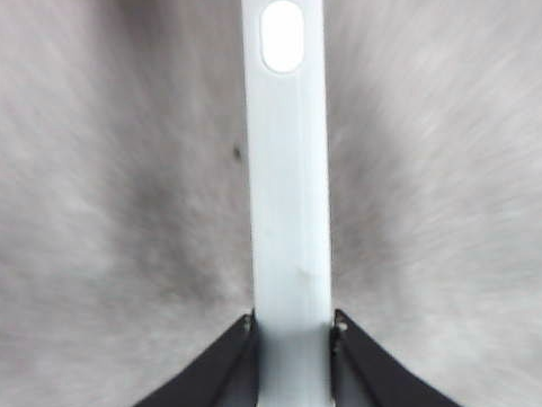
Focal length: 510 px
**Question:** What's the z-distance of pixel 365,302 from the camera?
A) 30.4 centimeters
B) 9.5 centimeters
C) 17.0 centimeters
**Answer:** C)

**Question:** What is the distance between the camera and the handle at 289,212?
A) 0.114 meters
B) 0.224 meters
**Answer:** A)

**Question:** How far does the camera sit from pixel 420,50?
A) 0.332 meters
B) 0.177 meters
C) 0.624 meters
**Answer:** B)

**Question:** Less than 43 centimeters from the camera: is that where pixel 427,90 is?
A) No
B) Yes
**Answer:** B)

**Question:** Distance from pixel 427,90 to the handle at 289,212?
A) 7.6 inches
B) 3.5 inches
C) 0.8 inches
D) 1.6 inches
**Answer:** B)

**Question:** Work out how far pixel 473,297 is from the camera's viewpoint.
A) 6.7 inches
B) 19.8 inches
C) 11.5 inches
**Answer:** A)

